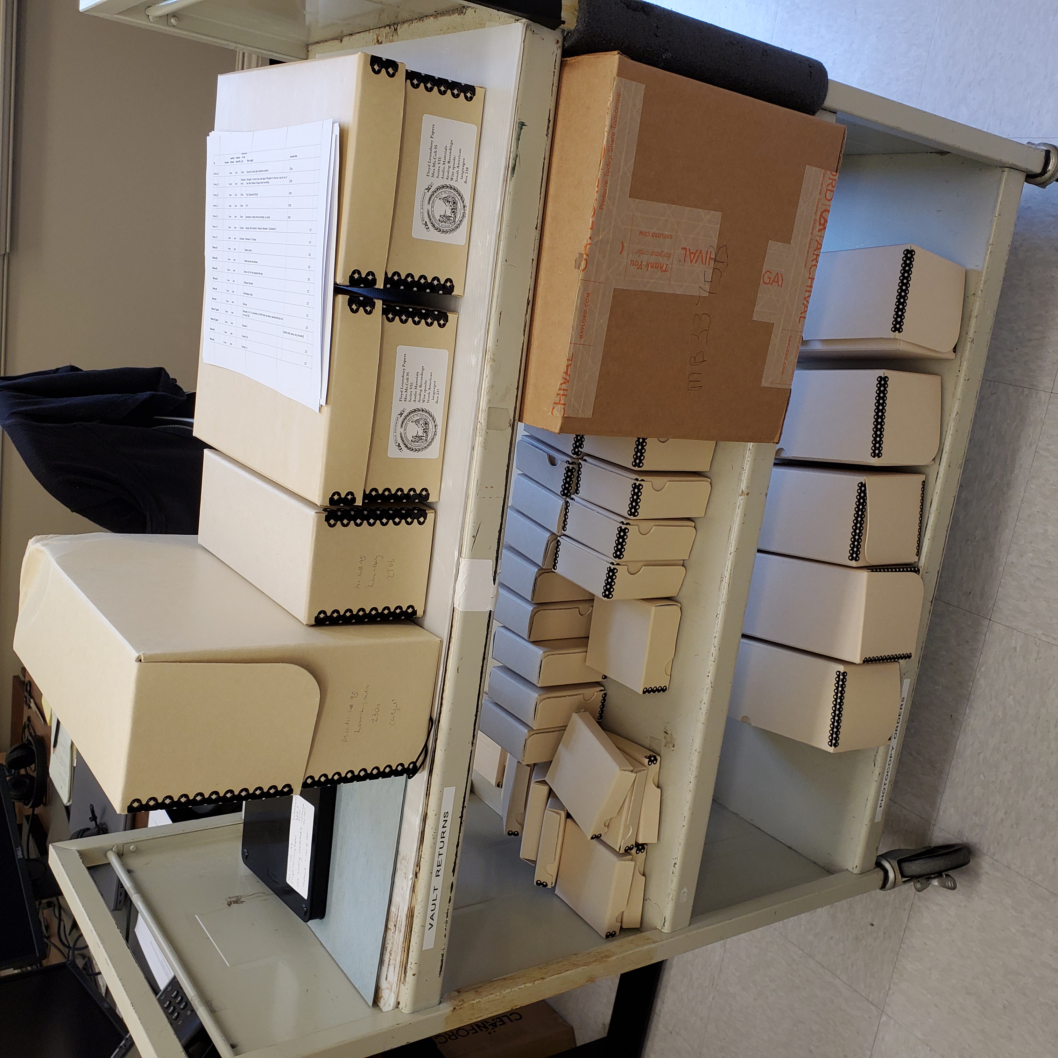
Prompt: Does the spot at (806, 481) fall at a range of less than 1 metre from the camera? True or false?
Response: False.

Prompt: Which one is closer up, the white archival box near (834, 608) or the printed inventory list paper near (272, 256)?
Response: printed inventory list paper

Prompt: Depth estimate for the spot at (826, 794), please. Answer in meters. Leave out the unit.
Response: 2.01

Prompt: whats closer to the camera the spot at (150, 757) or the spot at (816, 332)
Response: spot at (150, 757)

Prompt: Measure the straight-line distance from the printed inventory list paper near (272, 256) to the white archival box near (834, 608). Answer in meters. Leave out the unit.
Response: 0.81

